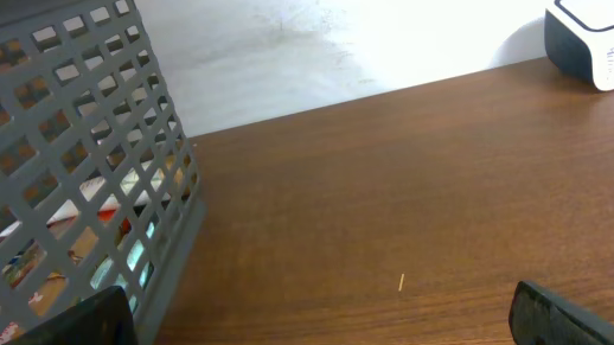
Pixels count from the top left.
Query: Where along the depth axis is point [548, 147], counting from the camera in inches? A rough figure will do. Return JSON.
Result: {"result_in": 15}
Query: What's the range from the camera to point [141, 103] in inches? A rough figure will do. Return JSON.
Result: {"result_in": 14}
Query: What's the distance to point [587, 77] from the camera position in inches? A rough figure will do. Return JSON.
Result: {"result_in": 17}
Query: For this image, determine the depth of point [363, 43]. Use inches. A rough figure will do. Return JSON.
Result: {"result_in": 23}
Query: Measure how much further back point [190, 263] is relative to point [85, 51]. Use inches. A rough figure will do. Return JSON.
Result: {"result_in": 4}
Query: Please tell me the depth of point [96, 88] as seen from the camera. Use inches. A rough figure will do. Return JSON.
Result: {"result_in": 12}
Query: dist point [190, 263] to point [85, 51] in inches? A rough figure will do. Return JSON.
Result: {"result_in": 9}
